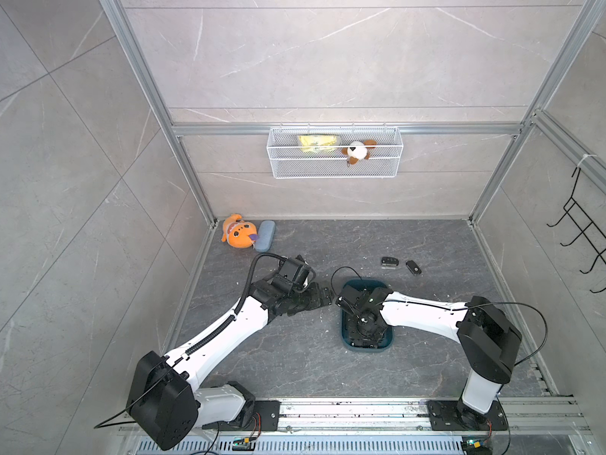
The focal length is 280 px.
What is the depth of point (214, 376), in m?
0.825
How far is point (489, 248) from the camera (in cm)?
119.1
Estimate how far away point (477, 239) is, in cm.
120.9
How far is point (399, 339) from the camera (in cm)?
89.0
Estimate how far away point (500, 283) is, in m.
1.079
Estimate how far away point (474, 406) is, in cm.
62.6
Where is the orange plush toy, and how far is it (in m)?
(238, 232), 1.071 m
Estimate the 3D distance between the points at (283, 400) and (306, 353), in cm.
14.2
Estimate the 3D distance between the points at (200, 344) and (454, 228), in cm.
109.1
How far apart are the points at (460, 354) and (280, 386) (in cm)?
55.8
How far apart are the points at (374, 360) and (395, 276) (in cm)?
32.3
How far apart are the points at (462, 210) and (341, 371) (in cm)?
88.9
